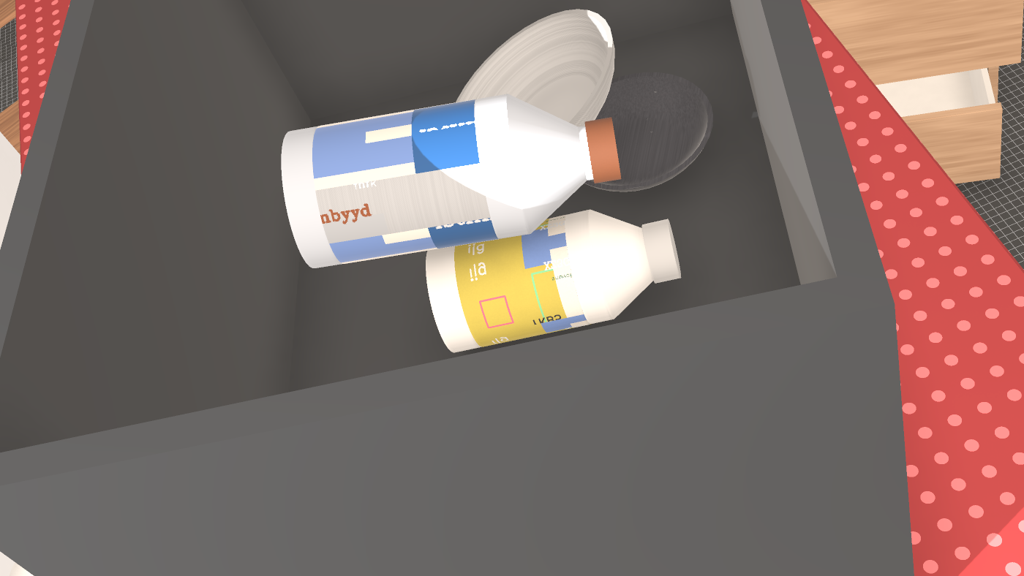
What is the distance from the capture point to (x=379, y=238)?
577 mm

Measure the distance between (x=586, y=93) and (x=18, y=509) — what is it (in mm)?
399

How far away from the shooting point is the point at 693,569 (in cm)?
45.2

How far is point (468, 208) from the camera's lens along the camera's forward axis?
566mm

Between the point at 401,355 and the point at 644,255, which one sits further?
the point at 401,355

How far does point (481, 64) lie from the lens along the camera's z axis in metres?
0.73

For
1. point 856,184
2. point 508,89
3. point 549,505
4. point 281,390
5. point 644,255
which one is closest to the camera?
point 856,184

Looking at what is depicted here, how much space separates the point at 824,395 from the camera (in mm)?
365

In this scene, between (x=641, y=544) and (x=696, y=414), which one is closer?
(x=696, y=414)

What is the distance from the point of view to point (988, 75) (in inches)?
65.58

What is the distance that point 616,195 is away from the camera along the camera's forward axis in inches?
26.70

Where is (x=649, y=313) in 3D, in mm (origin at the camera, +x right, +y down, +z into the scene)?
(70, 13, 623)

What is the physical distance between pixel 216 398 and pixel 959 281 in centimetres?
35.7

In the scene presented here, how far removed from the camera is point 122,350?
498 mm

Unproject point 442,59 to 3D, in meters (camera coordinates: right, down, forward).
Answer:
(-0.043, -0.141, 0.758)

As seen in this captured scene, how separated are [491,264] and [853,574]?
0.23m

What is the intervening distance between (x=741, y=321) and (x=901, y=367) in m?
0.26
